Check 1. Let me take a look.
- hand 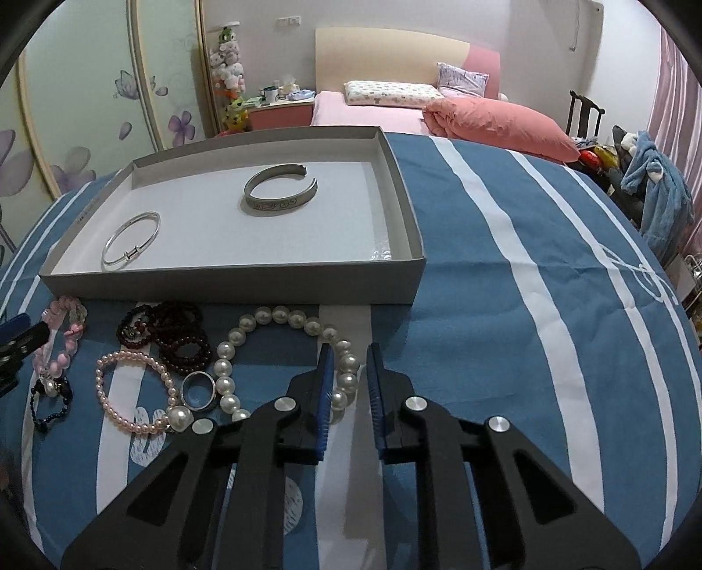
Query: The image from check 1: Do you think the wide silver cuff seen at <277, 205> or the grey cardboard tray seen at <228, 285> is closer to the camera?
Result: the grey cardboard tray
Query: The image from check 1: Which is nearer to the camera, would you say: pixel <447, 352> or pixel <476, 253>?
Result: pixel <447, 352>
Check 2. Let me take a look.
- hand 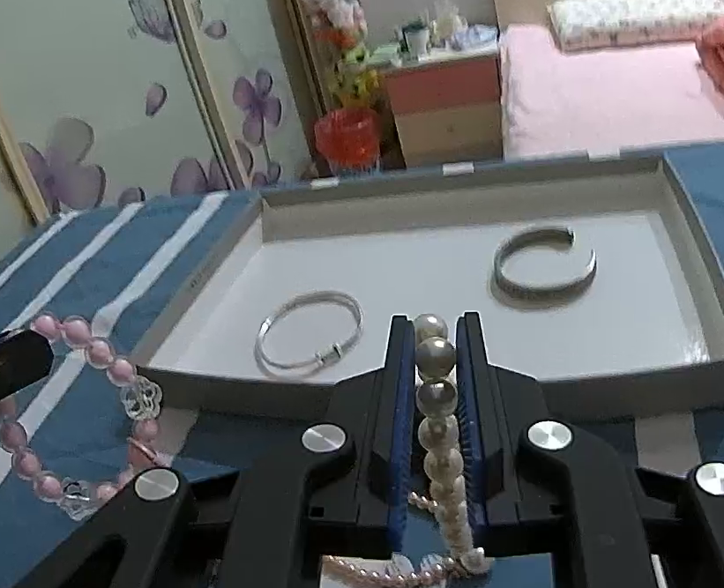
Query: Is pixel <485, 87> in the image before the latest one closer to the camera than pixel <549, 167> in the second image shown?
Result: no
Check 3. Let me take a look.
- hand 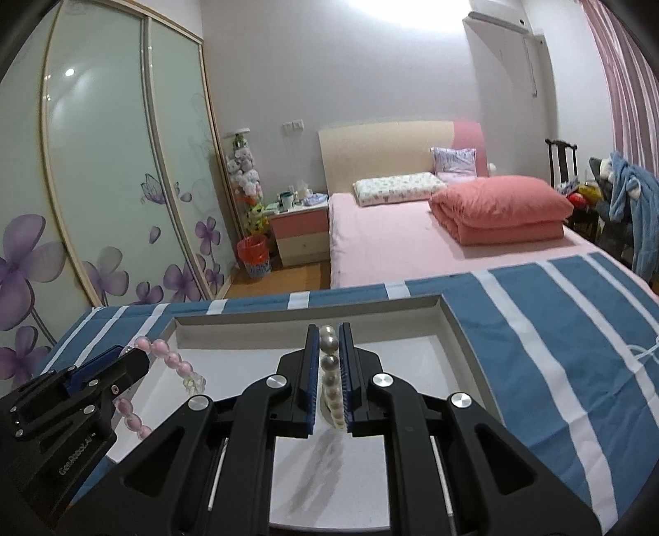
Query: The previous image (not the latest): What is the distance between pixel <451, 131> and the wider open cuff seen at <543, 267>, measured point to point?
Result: about 180.3 cm
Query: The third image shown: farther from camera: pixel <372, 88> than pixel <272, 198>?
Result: no
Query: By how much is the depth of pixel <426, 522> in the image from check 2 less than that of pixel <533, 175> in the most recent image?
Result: 167.8 cm
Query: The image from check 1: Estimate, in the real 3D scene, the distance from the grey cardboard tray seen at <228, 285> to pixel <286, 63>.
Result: about 217.8 cm
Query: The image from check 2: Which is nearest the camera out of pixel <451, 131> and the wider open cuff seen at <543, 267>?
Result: the wider open cuff seen at <543, 267>
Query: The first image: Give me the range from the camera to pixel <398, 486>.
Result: about 8.9 cm
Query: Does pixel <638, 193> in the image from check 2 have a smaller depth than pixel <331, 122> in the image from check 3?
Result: yes
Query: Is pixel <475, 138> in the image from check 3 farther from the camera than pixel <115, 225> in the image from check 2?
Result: yes
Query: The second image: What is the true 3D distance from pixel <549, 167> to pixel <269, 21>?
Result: about 196.6 cm
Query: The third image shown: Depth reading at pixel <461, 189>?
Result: about 105.8 cm
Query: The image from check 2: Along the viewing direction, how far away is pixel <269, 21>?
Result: about 197.9 cm
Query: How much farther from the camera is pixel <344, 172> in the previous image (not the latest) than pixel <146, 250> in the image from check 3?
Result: 102.7 cm
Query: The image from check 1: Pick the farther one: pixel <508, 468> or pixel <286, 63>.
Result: pixel <286, 63>
